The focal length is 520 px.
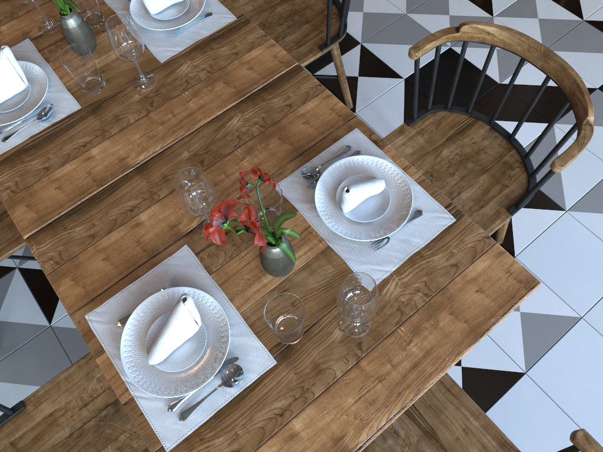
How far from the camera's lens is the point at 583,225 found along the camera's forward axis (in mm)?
2027

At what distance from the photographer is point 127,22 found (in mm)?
1327

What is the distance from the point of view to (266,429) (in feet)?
3.37

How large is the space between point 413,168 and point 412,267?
262 millimetres

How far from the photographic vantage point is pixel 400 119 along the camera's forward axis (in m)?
2.31

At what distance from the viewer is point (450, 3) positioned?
8.65 ft

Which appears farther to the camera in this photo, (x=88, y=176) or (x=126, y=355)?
(x=88, y=176)

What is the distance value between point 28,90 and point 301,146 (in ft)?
2.62

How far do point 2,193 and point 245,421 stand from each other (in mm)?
840

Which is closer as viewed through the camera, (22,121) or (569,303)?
(22,121)

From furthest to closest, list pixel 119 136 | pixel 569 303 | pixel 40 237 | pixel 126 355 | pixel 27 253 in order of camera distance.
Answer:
1. pixel 27 253
2. pixel 569 303
3. pixel 119 136
4. pixel 40 237
5. pixel 126 355

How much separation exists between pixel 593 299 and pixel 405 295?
1.12 m

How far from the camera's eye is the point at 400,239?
1.20 meters

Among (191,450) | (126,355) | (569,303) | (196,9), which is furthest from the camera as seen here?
(569,303)

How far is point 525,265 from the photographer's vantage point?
1959mm

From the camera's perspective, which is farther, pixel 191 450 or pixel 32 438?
pixel 32 438

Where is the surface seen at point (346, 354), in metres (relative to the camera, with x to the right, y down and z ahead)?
(0.09, 0.31, 1.09)

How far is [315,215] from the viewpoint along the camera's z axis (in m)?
1.24

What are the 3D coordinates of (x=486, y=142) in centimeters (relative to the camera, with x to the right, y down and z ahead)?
(59, -19, 166)

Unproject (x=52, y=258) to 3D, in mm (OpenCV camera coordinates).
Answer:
(-585, 128, 1226)

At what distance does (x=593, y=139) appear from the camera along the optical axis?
2.21 metres

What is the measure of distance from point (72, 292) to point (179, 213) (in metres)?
0.30

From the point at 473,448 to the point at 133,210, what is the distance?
1.00 m
